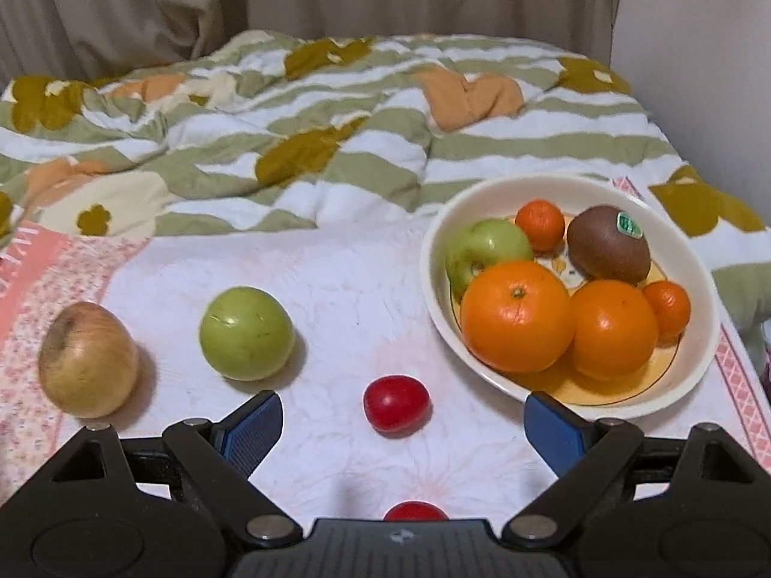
Which sideways nudge to the kiwi at (x=605, y=240) is the risky one with the small red tomato-like fruit at (x=395, y=400) nearby, right or left from the camera's view?
Answer: left
Which direction of camera yaw, right or left, would take the kiwi at (x=605, y=240) farther from the middle of the image?
Answer: left
Which edge of the image, left or right, should be trimmed inward to remove the small red tomato-like fruit at (x=395, y=400) while keeping the green apple at (x=245, y=329)?
Answer: right
